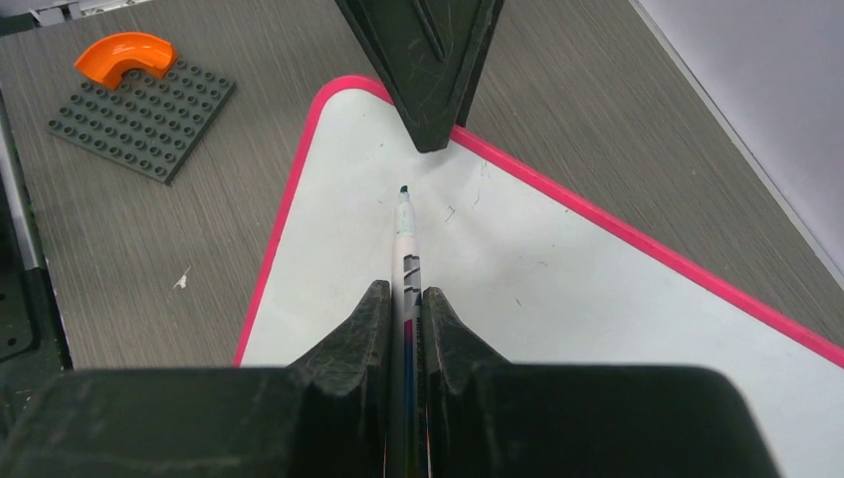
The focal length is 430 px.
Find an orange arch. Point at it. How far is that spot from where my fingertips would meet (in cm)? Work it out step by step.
Where the fingertips would meet: at (408, 296), depth ≈ 14.9 cm
Orange arch: at (124, 55), depth ≈ 42.1 cm
Ahead = object depth - fingertip depth = 42.1 - 14.9 = 27.2 cm
Right of the fingertips ≈ -28.6 cm
Down from the fingertips ≈ -20.5 cm
Distance = √(ahead² + right² + down²) = √(27.2² + (-28.6)² + (-20.5)²) = 44.5 cm
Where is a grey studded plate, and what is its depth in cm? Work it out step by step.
Location: (139, 119)
Edge pixels: (83, 81), (203, 134)
Size in pixels = √((203 - 83)² + (134 - 81)²) = 131 px
True size ≈ 13.3 cm
Depth = focal length · true size / size in pixels = 430 · 13.3 / 131 = 43.7 cm
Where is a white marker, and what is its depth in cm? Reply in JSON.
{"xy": [407, 254], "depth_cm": 14.9}
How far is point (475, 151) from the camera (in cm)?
19.8
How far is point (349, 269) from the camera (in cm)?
23.4
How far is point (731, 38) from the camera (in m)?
0.488
